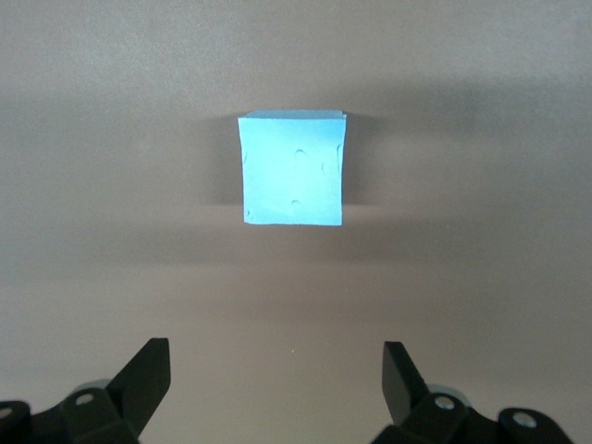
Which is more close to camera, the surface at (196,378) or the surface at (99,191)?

surface at (99,191)

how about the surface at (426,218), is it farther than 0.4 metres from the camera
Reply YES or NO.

NO.

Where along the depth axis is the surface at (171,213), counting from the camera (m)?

0.280

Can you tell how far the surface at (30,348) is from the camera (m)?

0.336

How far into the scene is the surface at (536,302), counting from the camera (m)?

0.293

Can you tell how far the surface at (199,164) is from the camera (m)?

0.266

